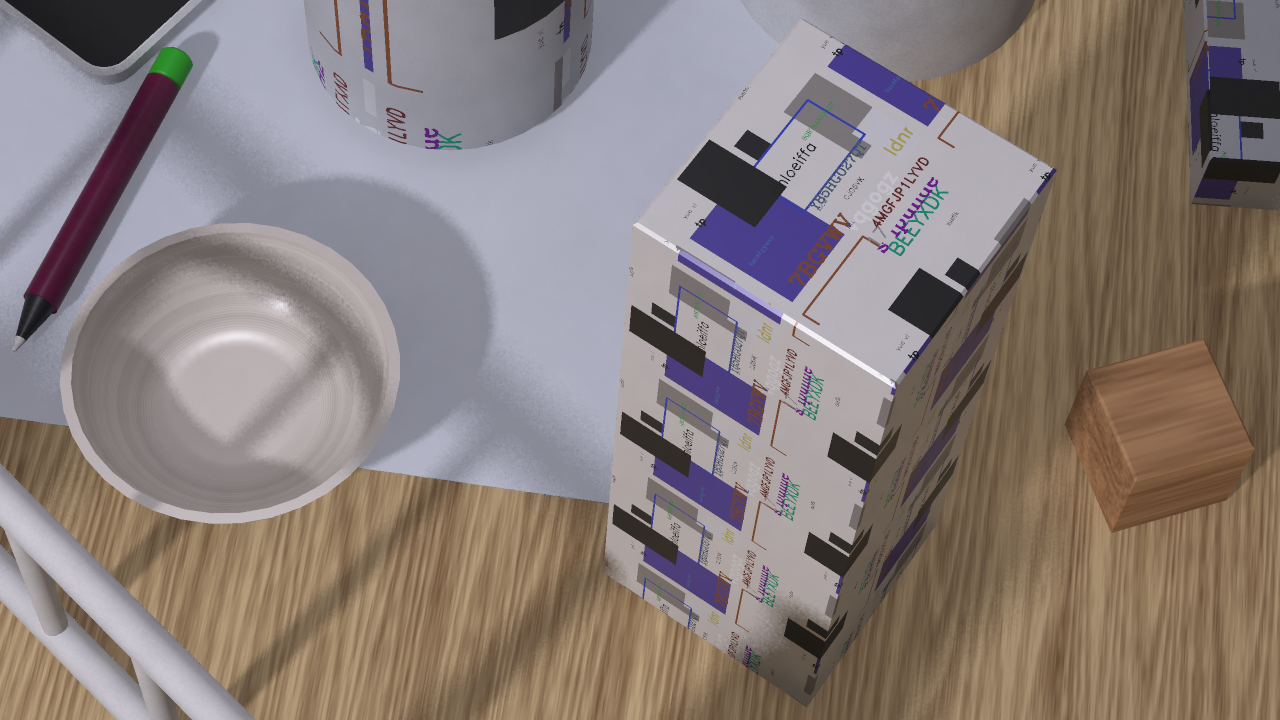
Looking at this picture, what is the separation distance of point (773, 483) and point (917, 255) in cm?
8.3

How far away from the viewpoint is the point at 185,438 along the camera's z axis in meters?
0.78

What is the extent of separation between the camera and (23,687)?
2.458 feet

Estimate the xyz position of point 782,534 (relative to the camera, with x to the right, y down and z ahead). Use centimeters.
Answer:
(3.4, 4.2, 67.8)

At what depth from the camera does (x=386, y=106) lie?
2.657ft

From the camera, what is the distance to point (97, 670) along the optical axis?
29.10 inches

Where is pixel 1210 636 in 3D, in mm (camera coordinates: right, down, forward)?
(156, 76, 771)

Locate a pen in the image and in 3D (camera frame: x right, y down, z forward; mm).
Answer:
(102,191), at (-154, -48, 808)

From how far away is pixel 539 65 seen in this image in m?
0.80

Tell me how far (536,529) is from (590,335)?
62 mm

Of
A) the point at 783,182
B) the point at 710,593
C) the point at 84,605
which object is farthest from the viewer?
the point at 710,593

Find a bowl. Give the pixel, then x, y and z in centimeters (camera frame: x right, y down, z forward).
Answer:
[230,373], at (-11.5, 0.4, 79.0)

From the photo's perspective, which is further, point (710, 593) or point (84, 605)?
point (710, 593)

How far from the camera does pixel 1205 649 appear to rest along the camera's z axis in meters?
0.77

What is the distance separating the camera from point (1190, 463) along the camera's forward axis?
29.76 inches

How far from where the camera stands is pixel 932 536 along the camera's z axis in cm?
78.1

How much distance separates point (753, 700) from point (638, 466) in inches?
3.62

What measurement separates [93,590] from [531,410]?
0.17 m

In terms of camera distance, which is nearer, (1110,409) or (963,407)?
(963,407)
